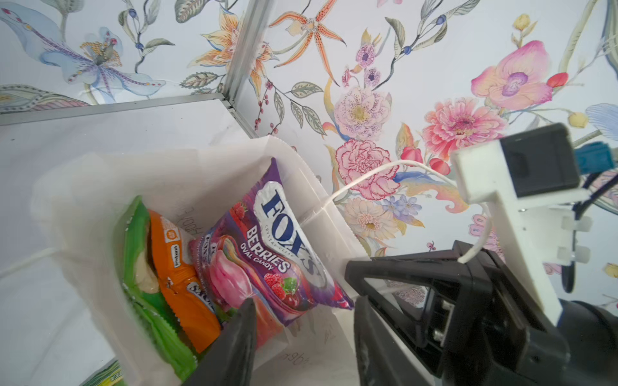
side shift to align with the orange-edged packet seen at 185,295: Left by 0.104 m.
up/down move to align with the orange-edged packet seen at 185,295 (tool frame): Down by 0.073 m.
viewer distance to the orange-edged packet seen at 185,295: 0.186 m.
